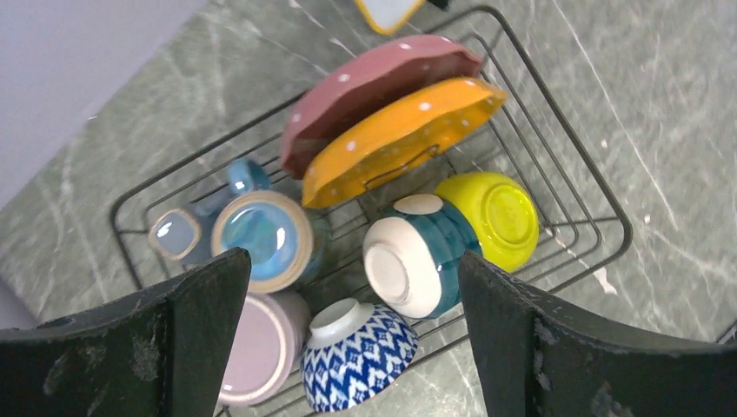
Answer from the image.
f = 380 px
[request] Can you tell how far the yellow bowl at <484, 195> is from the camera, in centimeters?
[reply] 33.1 centimeters
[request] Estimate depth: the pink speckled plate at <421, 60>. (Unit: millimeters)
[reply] 255 millimeters
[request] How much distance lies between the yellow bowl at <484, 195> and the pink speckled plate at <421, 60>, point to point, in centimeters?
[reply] 13.4 centimeters
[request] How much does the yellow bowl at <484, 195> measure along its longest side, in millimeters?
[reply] 94 millimeters
